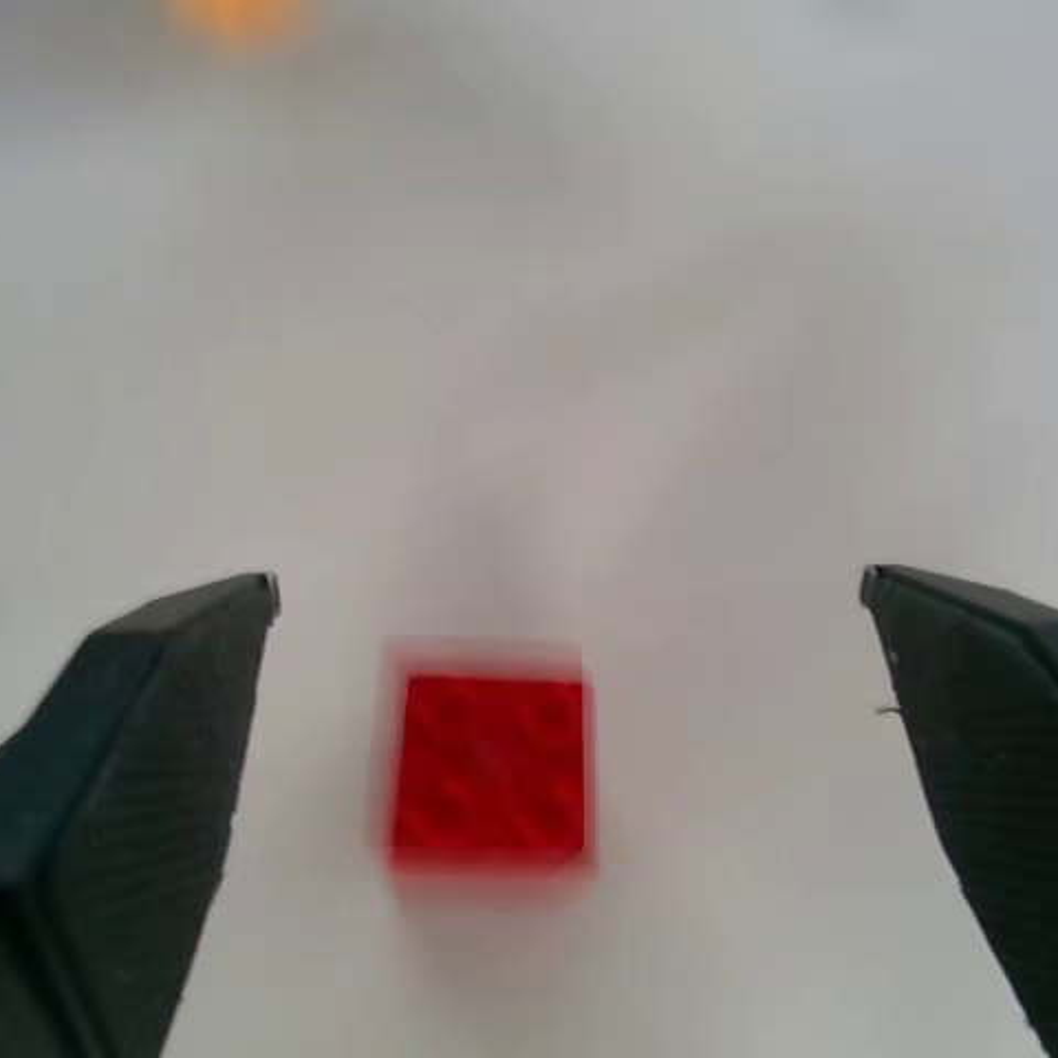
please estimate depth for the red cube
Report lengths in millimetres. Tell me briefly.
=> Roughly 125 millimetres.
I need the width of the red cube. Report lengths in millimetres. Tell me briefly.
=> 28 millimetres
